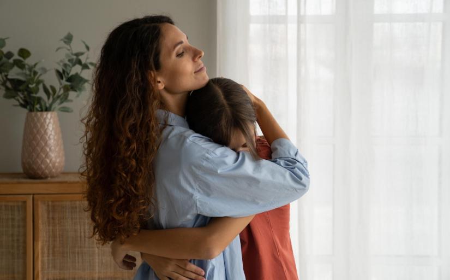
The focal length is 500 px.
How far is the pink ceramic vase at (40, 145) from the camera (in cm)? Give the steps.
Endpoints: (42, 111), (42, 178)
Actual size ≈ 33.8 cm
Size in pixels = 178 − 111 = 67 px
Depth = focal length × actual size ÷ size in pixels = 500 × 33.8 ÷ 67 = 252.2 cm
